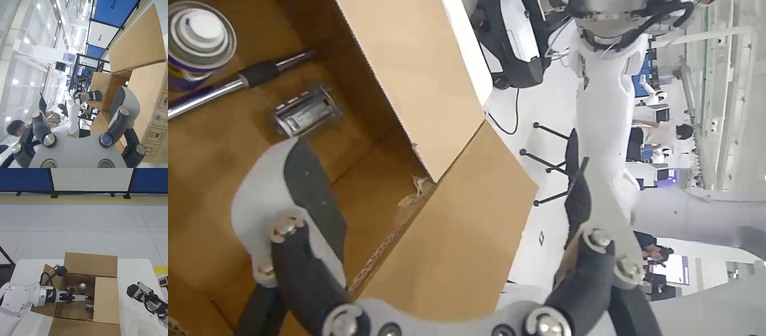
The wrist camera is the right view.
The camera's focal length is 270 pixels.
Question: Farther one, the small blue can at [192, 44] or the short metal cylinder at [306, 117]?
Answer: short metal cylinder

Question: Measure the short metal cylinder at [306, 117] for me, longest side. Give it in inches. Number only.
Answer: 2.4

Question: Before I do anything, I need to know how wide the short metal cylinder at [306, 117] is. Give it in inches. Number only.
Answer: 1.4

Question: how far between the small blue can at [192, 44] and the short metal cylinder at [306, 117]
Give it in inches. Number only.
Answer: 4.4

